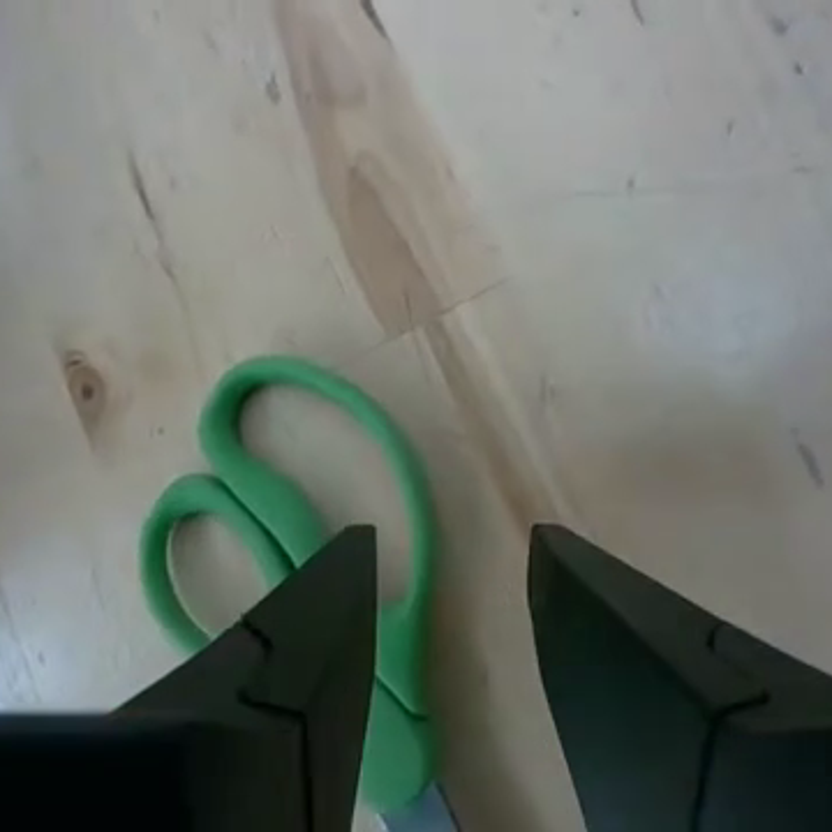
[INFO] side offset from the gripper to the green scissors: 0.036m to the left.
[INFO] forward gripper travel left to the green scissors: 0.027m.
